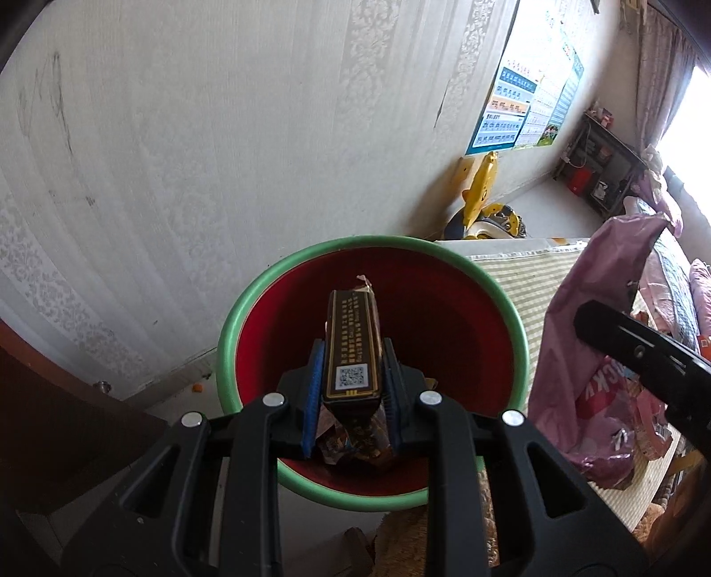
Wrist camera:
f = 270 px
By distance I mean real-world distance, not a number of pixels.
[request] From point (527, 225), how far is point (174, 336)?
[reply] roughly 155.8 cm
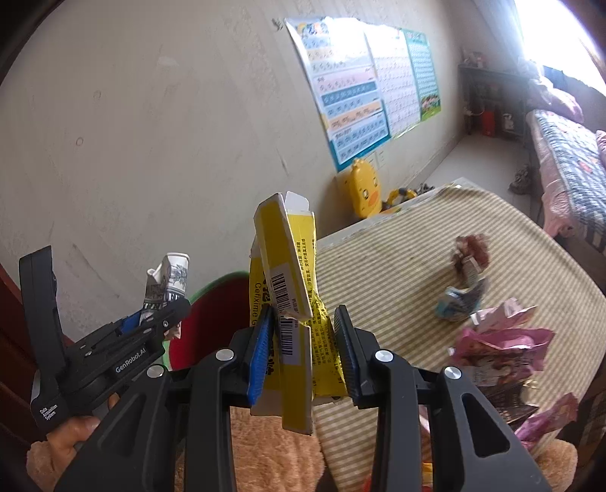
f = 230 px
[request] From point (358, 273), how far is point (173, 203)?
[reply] roughly 44.9 cm
